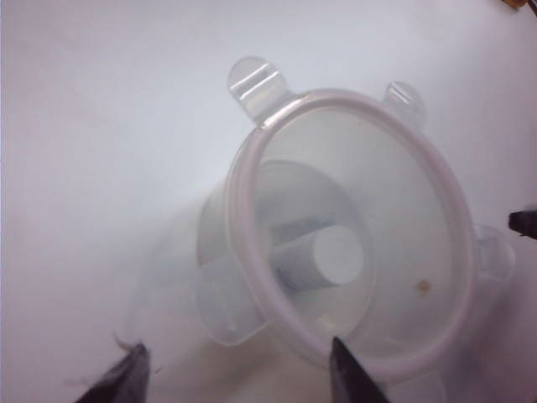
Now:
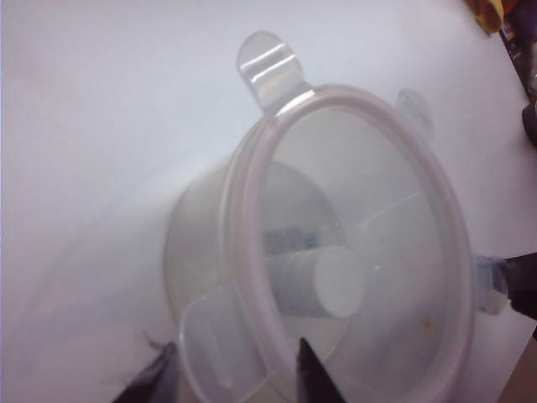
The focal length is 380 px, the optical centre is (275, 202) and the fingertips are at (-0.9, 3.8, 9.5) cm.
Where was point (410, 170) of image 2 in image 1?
[407, 154]
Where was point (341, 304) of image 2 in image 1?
[342, 273]
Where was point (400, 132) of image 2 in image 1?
[390, 122]
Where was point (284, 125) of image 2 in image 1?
[270, 131]
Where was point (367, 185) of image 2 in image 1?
[373, 173]
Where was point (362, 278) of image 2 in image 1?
[359, 251]
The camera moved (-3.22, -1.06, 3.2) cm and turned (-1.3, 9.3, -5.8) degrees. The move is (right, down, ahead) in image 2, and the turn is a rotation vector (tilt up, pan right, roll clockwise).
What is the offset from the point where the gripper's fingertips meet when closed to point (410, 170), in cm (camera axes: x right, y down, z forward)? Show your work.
In image 1: (407, 154)
Lens distortion: small
Without the rotation = (407, 154) rotated by (1.3, -9.3, 5.8) degrees = (346, 157)
Shift in x = 346 − 410 = -64 px
Pixels from centre = 346 − 275 = 71 px
Depth = (focal length × move right − pixels from centre × move ahead) ÷ shift = (380 × (-3.22) − 71 × 3.2) ÷ (-64) = (-1223.6 − 227.2) ÷ (-64) = -1450.8 ÷ (-64) = 22.7 cm
Right of the camera = (x − centre x) × depth ÷ focal length = (410 − 275) × 22.7 ÷ 380 = 8.1 cm
Down from the camera = (y − centre y) × depth ÷ focal length = (170 − 202) × 22.7 ÷ 380 = -1.9 cm
Offset = (right, down, depth) − fingertips = (8.1, -1.9, 22.7) − (-0.9, 3.8, 9.5) = (9.0, -5.7, 13.2) cm
Would closing now pinch that exact spot? no
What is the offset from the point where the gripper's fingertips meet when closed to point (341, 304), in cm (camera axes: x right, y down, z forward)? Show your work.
In image 1: (342, 273)
Lens distortion: small
Without the rotation = (342, 273) rotated by (1.3, -9.3, 5.8) degrees = (273, 266)
Shift in x = 273 − 341 = -68 px
Pixels from centre = 273 − 275 = -2 px
Depth = (focal length × move right − pixels from centre × move ahead) ÷ shift = (380 × (-3.22) − (-2) × 3.2) ÷ (-68) = (-1223.6 − (-6.4)) ÷ (-68) = -1217.2 ÷ (-68) = 17.9 cm
Right of the camera = (x − centre x) × depth ÷ focal length = (341 − 275) × 17.9 ÷ 380 = 3.1 cm
Down from the camera = (y − centre y) × depth ÷ focal length = (304 − 202) × 17.9 ÷ 380 = 4.8 cm
Offset = (right, down, depth) − fingertips = (3.1, 4.8, 17.9) − (-0.9, 3.8, 9.5) = (4.0, 1.0, 8.4) cm
Would closing now pinch that exact spot? no
